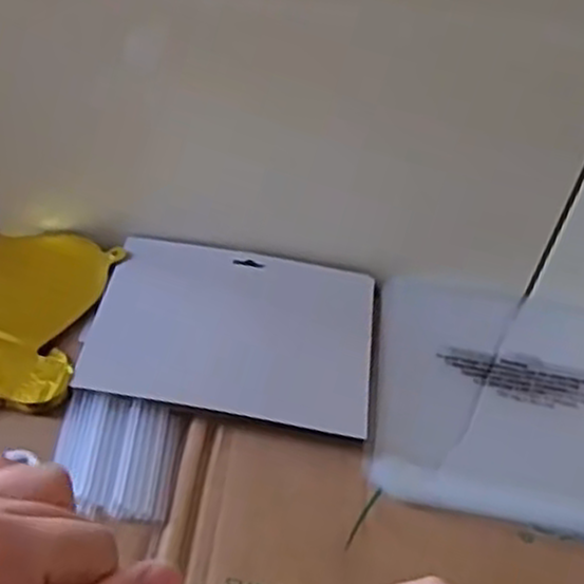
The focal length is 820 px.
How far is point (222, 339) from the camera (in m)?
0.584
